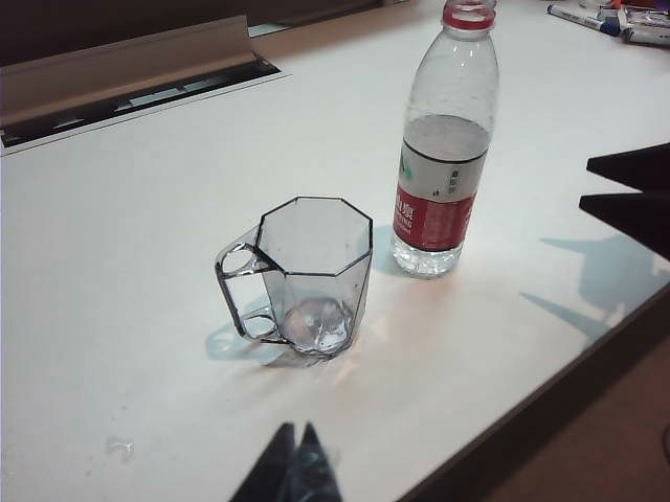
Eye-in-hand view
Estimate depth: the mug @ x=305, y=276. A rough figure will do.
294 mm

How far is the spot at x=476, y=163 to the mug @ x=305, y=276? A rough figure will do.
152 mm

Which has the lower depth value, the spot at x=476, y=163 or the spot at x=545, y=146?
the spot at x=476, y=163

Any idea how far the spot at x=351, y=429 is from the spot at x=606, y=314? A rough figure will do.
236 mm

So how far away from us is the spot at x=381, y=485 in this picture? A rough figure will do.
299 mm

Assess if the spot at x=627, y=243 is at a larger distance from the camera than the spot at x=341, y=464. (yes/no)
yes

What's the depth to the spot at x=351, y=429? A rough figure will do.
325 mm

